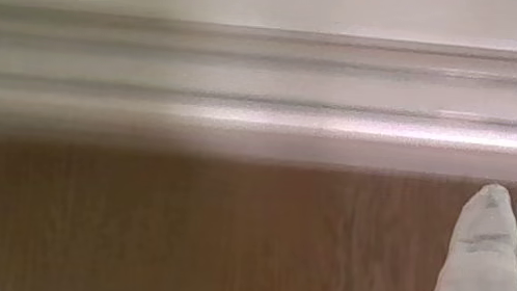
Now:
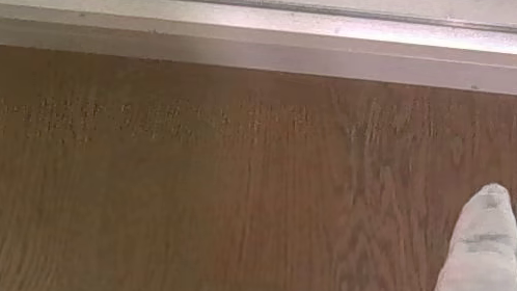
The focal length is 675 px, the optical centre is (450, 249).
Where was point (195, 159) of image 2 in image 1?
[179, 254]
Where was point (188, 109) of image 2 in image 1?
[171, 201]
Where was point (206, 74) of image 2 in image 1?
[189, 163]
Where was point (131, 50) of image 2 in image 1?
[112, 140]
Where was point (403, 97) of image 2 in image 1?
[393, 186]
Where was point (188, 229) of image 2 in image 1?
out of view
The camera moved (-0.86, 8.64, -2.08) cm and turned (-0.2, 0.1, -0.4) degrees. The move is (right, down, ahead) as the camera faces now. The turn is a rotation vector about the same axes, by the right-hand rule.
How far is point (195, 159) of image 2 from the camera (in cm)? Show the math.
Match in image 1: (179, 254)
Lens distortion: small
Corrected for the turn = (179, 254) rotated by (0.2, -0.1, 0.4) degrees = (178, 250)
Shift in y = 250 - 159 = 91 px
Pixels from centre = 250 - 249 = 1 px
Depth = (focal length * move down - pixels from centre * move ahead) / shift = (675 * 8.64 - 1 * (-2.08)) / 91 = (5832 - (-2.08)) / 91 = 5834.08 / 91 = 64.1 cm
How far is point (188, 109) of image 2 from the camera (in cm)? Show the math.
Match in image 1: (171, 201)
Lens distortion: small
Corrected for the turn = (171, 201) rotated by (0.2, -0.1, 0.4) degrees = (170, 197)
Shift in y = 197 - 109 = 88 px
Pixels from centre = 197 - 249 = -52 px
Depth = (focal length * move down - pixels from centre * move ahead) / shift = (675 * 8.64 - (-52) * (-2.08)) / 88 = (5832 - 108.16) / 88 = 5723.84 / 88 = 65.0 cm
